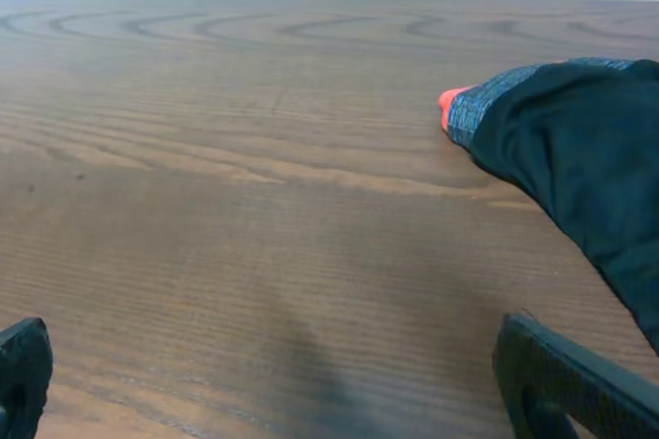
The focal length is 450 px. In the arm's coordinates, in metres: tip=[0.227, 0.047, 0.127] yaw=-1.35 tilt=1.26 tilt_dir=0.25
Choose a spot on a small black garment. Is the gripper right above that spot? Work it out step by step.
Small black garment: pixel (598, 134)
Going straight down, the gripper lands: below the picture
Error right in the picture ≈ 0.200 m
Error up in the picture ≈ 0.186 m
Picture right, in the arm's axes = (cos(yaw), sin(yaw)) = (cos(-1.35), sin(-1.35)) = (0.219, -0.976)
Picture up, in the arm's axes = (-sin(yaw), cos(yaw)) = (0.976, 0.219)
Move = error right * picture right + error up * picture up = 0.200 * (0.219, -0.976) + 0.186 * (0.976, 0.219) = (0.225, -0.154) m
New position = tip + move = (0.227, 0.047) + (0.225, -0.154) = (0.452, -0.107) m
Distance to move = sqrt(0.225^2 + (-0.154)^2) = 0.273 m
Lined up (within 0.02 m)? 0.273 >= 0.02, so no
